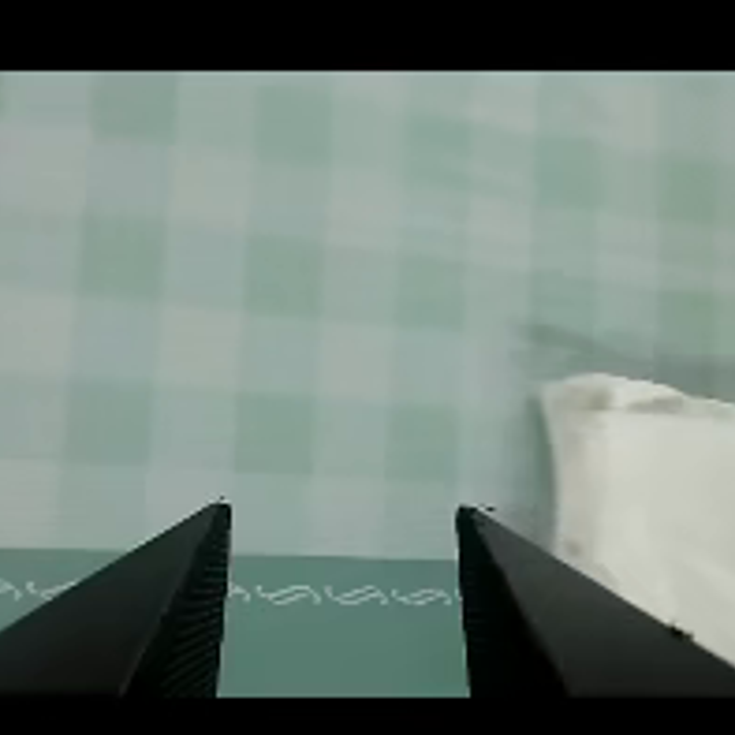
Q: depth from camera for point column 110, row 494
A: ~402 mm.
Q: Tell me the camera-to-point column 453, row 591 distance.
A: ~446 mm.
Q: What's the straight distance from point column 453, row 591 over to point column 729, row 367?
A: ~205 mm.
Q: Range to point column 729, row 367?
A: ~507 mm.
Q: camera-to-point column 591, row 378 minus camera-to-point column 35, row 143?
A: ~72 mm.
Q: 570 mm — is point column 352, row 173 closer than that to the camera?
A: Yes.
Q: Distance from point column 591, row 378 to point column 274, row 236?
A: ~184 mm.
